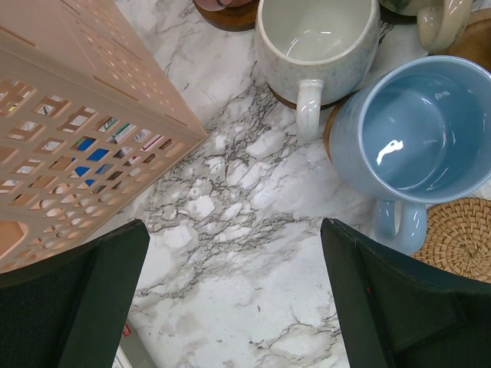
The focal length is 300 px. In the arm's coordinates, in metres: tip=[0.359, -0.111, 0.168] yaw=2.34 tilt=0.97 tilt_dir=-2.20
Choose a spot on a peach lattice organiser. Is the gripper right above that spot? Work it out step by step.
Peach lattice organiser: pixel (96, 123)
Going straight down, the gripper lands at: (276, 217)
Gap right in the picture ≈ -0.091 m
Gap up in the picture ≈ 0.061 m
Picture right, in the arm's axes = (cos(yaw), sin(yaw)) = (cos(2.34), sin(2.34)) = (-0.696, 0.718)
Picture up, in the arm's axes = (-sin(yaw), cos(yaw)) = (-0.718, -0.696)
Move = gap right × picture right + gap up × picture up = -0.091 × (-0.696, 0.718) + 0.061 × (-0.718, -0.696) = (0.020, -0.108) m
Target = tip + move = (0.359, -0.111) + (0.020, -0.108) = (0.379, -0.219) m
Distance to move = √(0.020² + (-0.108)²) = 0.110 m
Lined up (within 0.02 m)? 0.110 ≥ 0.02, so no
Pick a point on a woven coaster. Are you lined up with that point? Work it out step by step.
Woven coaster: pixel (456, 248)
Going straight down, the gripper lands at: (276, 217)
Gap right in the picture ≈ 0.155 m
Gap up in the picture ≈ -0.028 m
Picture right, in the arm's axes = (cos(yaw), sin(yaw)) = (cos(2.34), sin(2.34)) = (-0.696, 0.718)
Picture up, in the arm's axes = (-sin(yaw), cos(yaw)) = (-0.718, -0.696)
Move = gap right × picture right + gap up × picture up = 0.155 × (-0.696, 0.718) + (-0.028) × (-0.718, -0.696) = (-0.088, 0.131) m
Target = tip + move = (0.359, -0.111) + (-0.088, 0.131) = (0.271, 0.020) m
Distance to move = √((-0.088)² + 0.131²) = 0.158 m
Lined up (within 0.02 m)? 0.158 ≥ 0.02, so no
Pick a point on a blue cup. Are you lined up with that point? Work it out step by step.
Blue cup: pixel (410, 141)
Going straight down, the gripper lands at: (276, 217)
Gap right in the picture ≈ 0.120 m
Gap up in the picture ≈ 0.065 m
Picture right, in the arm's axes = (cos(yaw), sin(yaw)) = (cos(2.34), sin(2.34)) = (-0.696, 0.718)
Picture up, in the arm's axes = (-sin(yaw), cos(yaw)) = (-0.718, -0.696)
Move = gap right × picture right + gap up × picture up = 0.120 × (-0.696, 0.718) + 0.065 × (-0.718, -0.696) = (-0.130, 0.041) m
Target = tip + move = (0.359, -0.111) + (-0.130, 0.041) = (0.229, -0.070) m
Distance to move = √((-0.130)² + 0.041²) = 0.136 m
Lined up (within 0.02 m)? 0.136 ≥ 0.02, so no
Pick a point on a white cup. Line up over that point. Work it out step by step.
White cup: pixel (316, 45)
Going straight down, the gripper lands at: (276, 217)
Gap right in the picture ≈ 0.043 m
Gap up in the picture ≈ 0.158 m
Picture right, in the arm's axes = (cos(yaw), sin(yaw)) = (cos(2.34), sin(2.34)) = (-0.696, 0.718)
Picture up, in the arm's axes = (-sin(yaw), cos(yaw)) = (-0.718, -0.696)
Move = gap right × picture right + gap up × picture up = 0.043 × (-0.696, 0.718) + 0.158 × (-0.718, -0.696) = (-0.143, -0.079) m
Target = tip + move = (0.359, -0.111) + (-0.143, -0.079) = (0.216, -0.190) m
Distance to move = √((-0.143)² + (-0.079)²) = 0.163 m
Already lined up (within 0.02 m)? 0.163 ≥ 0.02, so no
